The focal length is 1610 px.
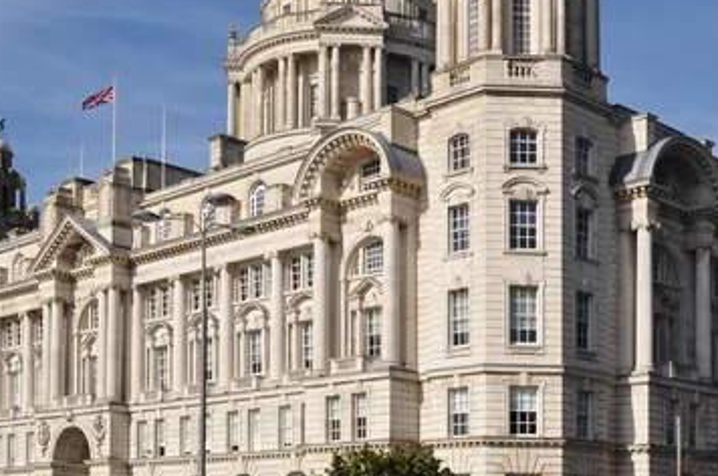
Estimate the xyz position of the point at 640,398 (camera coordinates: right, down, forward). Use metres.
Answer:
(13.40, 7.63, 76.10)

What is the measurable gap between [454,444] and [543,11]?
2075 cm

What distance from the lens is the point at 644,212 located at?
7712 cm

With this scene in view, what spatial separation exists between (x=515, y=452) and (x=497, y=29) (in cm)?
1983

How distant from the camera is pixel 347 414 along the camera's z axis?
78.4 meters

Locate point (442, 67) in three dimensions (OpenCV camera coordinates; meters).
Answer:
(4.07, -8.28, 78.50)

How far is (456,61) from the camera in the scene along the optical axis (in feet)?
258

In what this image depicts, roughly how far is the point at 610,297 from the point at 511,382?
761 centimetres

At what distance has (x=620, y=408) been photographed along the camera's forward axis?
76942 mm

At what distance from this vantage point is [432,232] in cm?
7751

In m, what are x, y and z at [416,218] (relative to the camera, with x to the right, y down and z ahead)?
(2.81, -0.94, 78.70)

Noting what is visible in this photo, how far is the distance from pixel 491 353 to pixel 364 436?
8.15 meters

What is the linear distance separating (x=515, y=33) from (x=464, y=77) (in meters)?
3.20

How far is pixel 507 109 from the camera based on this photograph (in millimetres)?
74848

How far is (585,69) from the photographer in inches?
3059

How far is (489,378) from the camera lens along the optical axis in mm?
73213

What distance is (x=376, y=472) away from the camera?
159 ft

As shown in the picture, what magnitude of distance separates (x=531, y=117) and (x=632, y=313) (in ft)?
36.2
